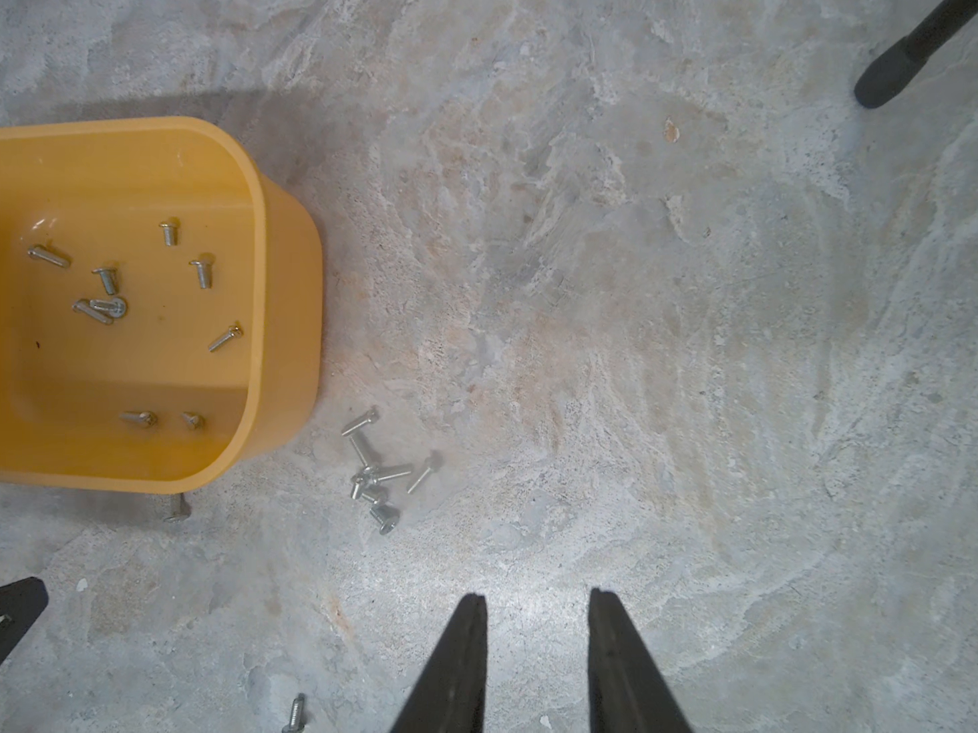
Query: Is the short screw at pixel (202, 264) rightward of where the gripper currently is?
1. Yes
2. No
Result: 2. No
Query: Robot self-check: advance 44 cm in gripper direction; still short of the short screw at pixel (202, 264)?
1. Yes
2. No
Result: 2. No
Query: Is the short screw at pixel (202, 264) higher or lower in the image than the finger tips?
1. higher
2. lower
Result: 1. higher
